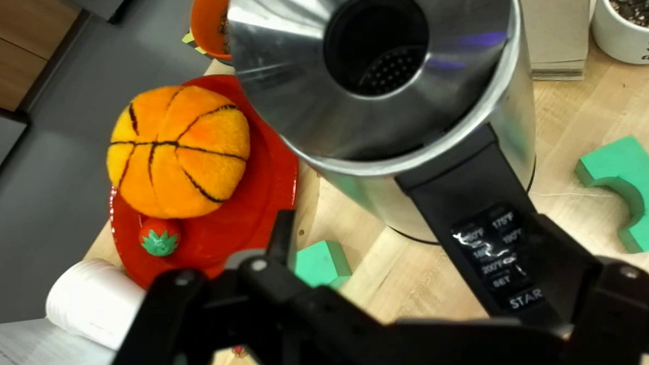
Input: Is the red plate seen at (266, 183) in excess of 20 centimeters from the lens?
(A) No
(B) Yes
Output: B
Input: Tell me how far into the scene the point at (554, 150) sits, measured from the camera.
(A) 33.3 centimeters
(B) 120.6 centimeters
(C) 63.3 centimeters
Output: A
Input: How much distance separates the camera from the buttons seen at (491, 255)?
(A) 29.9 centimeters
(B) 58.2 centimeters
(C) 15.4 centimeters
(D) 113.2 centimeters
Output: C
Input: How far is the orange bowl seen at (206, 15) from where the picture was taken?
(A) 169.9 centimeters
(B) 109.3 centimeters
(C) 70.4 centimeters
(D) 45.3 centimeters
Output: D
